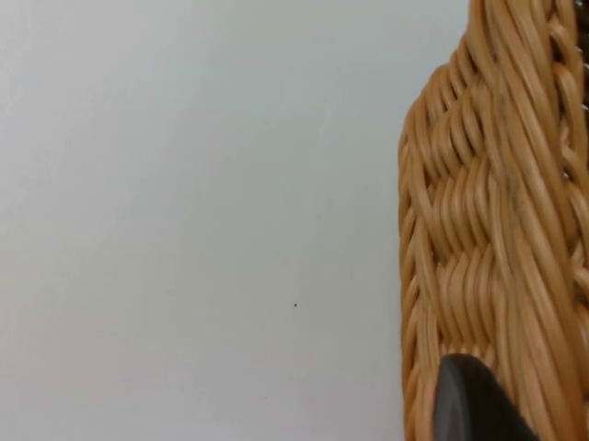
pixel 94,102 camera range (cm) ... 20.5
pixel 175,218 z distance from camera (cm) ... 20.8
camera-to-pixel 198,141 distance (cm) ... 21.7
